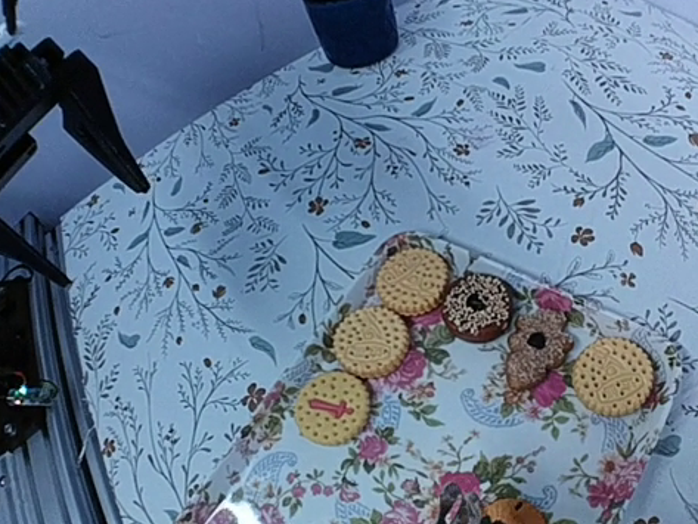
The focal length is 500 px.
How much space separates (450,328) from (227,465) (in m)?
0.16

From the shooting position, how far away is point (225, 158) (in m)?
0.49

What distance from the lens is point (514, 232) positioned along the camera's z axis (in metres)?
0.34

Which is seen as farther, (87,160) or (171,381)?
(87,160)

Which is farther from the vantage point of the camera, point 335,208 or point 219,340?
point 335,208

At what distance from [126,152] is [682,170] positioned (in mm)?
386

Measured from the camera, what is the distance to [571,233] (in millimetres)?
324

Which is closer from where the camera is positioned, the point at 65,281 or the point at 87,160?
the point at 65,281

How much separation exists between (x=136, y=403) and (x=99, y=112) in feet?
0.71

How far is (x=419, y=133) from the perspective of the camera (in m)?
0.42

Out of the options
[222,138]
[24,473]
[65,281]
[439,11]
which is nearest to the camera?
[65,281]

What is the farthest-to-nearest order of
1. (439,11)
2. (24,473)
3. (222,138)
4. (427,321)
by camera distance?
(439,11)
(222,138)
(24,473)
(427,321)

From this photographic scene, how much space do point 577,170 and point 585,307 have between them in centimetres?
13.0

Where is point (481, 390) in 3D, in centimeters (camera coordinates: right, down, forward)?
(7.7, 7.5, 28.0)

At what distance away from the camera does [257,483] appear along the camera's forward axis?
0.941 ft

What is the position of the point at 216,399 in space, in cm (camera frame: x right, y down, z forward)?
(-9.3, 9.4, 33.3)

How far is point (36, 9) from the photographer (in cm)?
43.0

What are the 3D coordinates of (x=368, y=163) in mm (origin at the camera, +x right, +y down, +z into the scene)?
(16, -84, 420)

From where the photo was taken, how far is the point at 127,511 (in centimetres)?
30.0

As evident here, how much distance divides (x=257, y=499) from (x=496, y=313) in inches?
7.24

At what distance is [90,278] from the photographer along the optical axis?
0.45m

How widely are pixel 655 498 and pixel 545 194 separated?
0.738 ft

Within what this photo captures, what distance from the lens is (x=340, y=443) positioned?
282 mm
